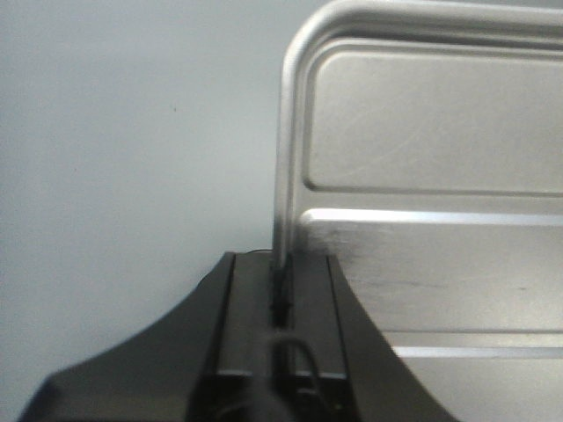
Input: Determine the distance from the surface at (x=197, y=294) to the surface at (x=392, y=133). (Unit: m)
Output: 0.072
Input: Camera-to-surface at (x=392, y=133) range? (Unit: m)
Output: 0.126
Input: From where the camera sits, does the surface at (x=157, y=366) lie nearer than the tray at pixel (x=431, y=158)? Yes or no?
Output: yes
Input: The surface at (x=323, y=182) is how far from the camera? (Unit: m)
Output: 0.128
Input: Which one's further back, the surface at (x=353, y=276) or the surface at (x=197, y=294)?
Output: surface at (x=353, y=276)
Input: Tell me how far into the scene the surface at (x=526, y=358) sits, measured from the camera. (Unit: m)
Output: 0.149
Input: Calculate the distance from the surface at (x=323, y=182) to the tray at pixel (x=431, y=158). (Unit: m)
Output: 0.033
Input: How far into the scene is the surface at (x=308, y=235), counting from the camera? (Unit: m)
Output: 0.128
